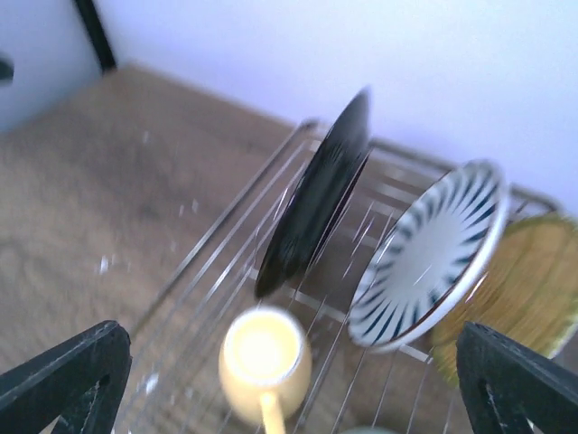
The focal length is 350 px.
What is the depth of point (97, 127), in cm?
61.1
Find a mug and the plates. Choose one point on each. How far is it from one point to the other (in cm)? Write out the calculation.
Mug: at (265, 362), depth ≈ 25.8 cm
Plates: at (429, 253), depth ≈ 32.9 cm
Offset across the image ≈ 16.6 cm
Depth offset = 32.9 − 25.8 = 7.1 cm
Total distance = √(offset across the image² + depth offset²) = √(16.6² + 7.1²) = 18.1 cm
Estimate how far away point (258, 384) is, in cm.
24.7
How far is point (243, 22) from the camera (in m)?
0.536
